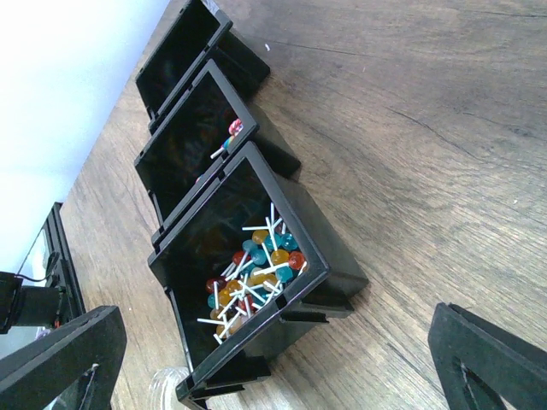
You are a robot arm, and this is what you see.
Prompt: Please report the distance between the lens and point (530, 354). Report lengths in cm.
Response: ~6.3 cm.

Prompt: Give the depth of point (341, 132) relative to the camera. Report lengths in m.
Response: ~0.292 m.

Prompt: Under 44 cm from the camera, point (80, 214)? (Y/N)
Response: N.

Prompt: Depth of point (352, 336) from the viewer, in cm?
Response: ~23.5 cm.

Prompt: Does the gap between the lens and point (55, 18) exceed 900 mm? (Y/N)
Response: N.

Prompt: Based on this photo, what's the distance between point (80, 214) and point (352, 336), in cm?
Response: ~59.7 cm.

